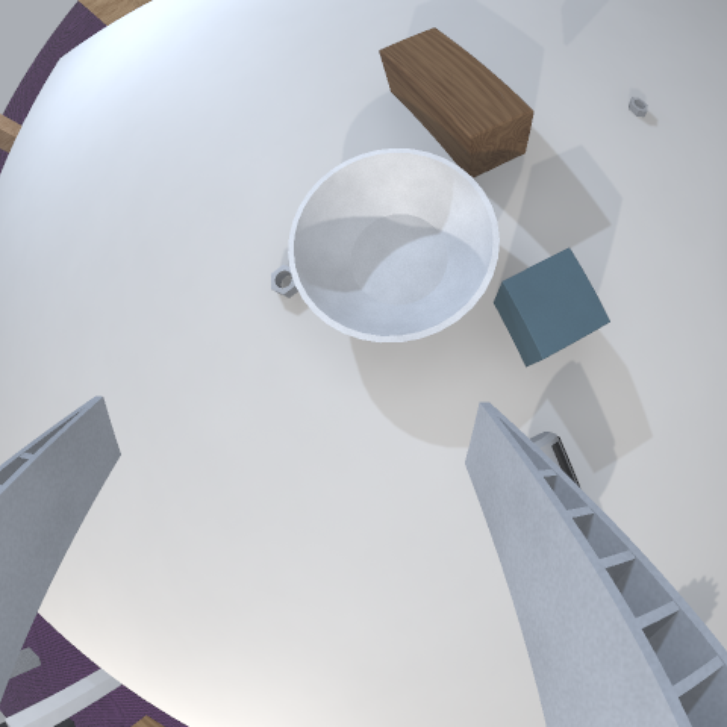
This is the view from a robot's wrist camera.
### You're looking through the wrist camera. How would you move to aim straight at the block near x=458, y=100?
right: 8 cm, up: 11 cm

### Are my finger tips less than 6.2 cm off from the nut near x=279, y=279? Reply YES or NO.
NO

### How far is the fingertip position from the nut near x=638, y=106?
31 cm

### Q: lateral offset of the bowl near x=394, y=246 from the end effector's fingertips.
right: 5 cm

